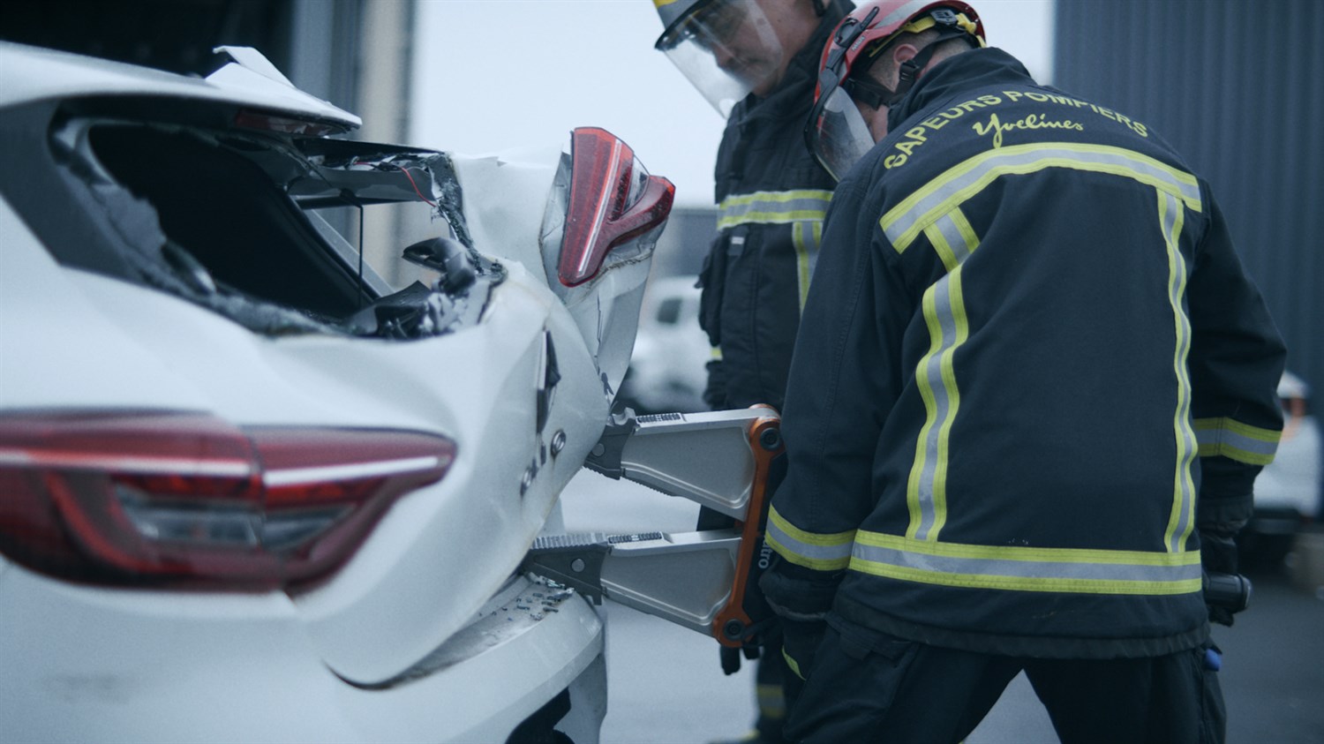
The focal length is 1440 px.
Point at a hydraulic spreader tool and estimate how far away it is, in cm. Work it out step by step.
Position in the image: (680, 558)
Endpoints: (628, 605), (755, 407)
Size in pixels = √((755 − 628)² + (605 − 407)²) = 235 px
Actual size ≈ 35.4 cm
Distance from the camera = focal length × actual size ÷ size in pixels = 1440 × 35.4 ÷ 235 = 216.9 cm
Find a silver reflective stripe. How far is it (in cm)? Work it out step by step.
Position in the image: (1181, 372)
Endpoints: (1170, 195), (1184, 544)
Size in pixels = √((1184 − 1170)² + (544 − 195)²) = 349 px
Actual size ≈ 44.9 cm
Distance from the camera = focal length × actual size ÷ size in pixels = 1440 × 44.9 ÷ 349 = 185.3 cm
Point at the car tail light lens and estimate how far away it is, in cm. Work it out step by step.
Position in the image: (606, 203)
Endpoints: (583, 282), (624, 143)
Size in pixels = √((624 − 583)² + (282 − 143)²) = 145 px
Actual size ≈ 20.5 cm
Distance from the camera = focal length × actual size ÷ size in pixels = 1440 × 20.5 ÷ 145 = 203.6 cm
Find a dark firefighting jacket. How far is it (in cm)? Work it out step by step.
Position in the image: (1019, 378)
Endpoints: (997, 648), (1045, 92)
Size in pixels = √((1045 − 997)² + (648 − 92)²) = 558 px
Actual size ≈ 70.4 cm
Distance from the camera = focal length × actual size ÷ size in pixels = 1440 × 70.4 ÷ 558 = 181.7 cm
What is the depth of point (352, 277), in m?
2.129
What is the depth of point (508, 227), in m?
1.990
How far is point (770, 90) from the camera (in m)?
2.735
